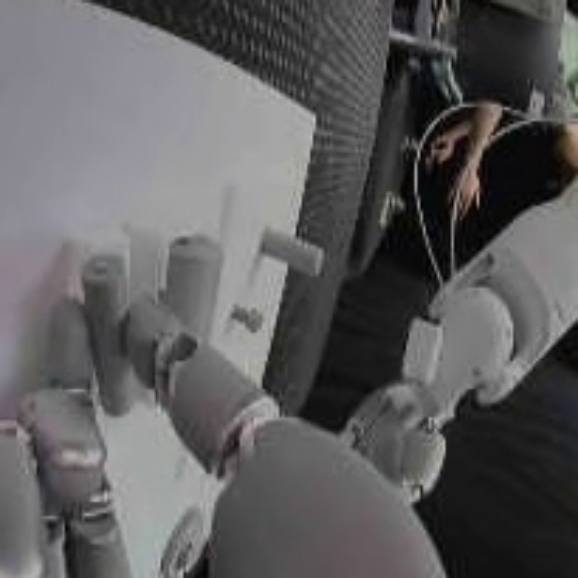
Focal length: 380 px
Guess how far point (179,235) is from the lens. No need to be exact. That's 177 mm.
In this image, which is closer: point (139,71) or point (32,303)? Point (32,303) is closer.
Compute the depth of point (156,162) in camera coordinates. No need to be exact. 150 mm.
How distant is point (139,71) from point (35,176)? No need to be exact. Looks like 54 mm.
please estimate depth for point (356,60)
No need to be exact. Depth: 449 mm.
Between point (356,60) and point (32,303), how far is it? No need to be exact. They're about 442 mm apart.
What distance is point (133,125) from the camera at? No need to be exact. It's about 133 mm away.
